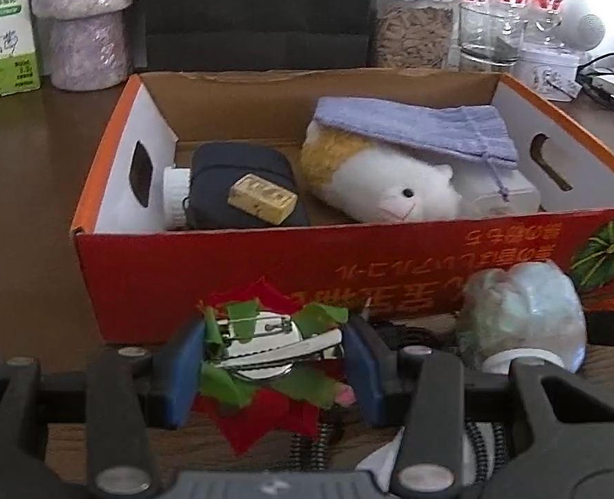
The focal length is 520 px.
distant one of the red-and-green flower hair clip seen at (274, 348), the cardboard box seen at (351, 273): The cardboard box.
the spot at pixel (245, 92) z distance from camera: 16.1 inches.
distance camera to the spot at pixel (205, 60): 21.7 inches.
